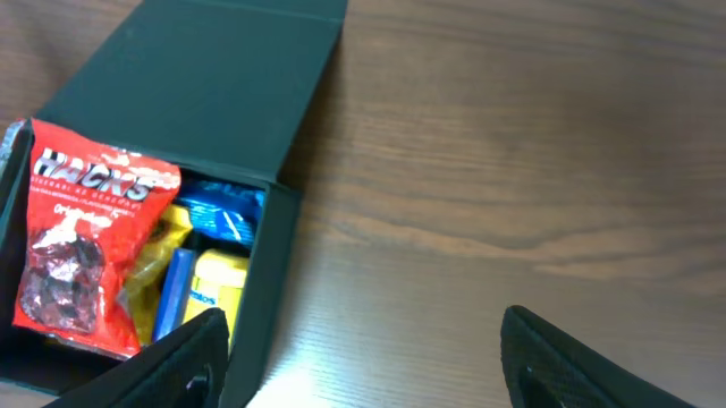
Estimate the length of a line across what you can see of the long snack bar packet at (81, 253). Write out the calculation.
Physical size: about 15.0 cm
Endpoints: (61, 338), (107, 145)
Size in pixels = sqrt((107 - 61)^2 + (338 - 145)^2) = 198 px
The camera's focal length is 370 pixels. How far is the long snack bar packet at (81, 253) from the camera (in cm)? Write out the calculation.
Depth = focal length * physical size / size in pixels = 370 * 15.0 / 198 = 28.0 cm
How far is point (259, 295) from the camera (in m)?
0.270
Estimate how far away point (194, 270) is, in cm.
29.3
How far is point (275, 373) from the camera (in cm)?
32.0
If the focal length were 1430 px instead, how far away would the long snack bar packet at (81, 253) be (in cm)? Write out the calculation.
Depth = focal length * physical size / size in pixels = 1430 * 15.0 / 198 = 108.3 cm
